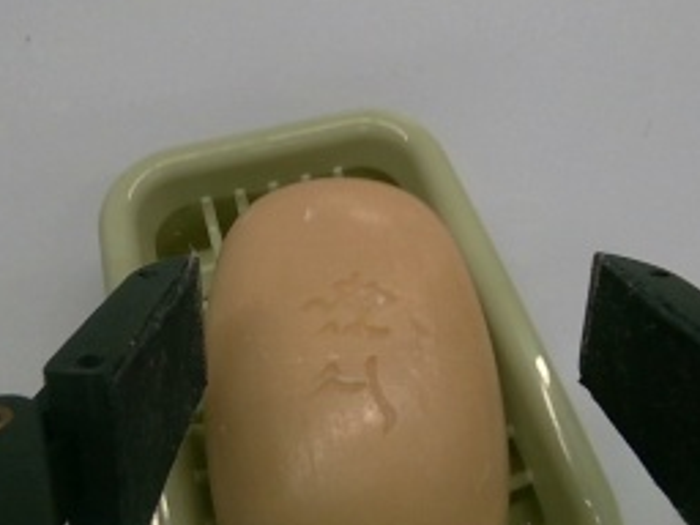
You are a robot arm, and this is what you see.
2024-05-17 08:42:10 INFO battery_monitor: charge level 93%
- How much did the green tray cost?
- Can't tell from the photo
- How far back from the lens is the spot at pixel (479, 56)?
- 21.0 centimeters
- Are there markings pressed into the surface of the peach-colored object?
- Yes, there are
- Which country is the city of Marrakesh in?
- Marrakesh is in Morocco.
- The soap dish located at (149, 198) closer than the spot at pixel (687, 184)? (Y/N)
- Y
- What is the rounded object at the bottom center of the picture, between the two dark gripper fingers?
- A bar of soap
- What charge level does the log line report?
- The log line reports a charge level of 93%.
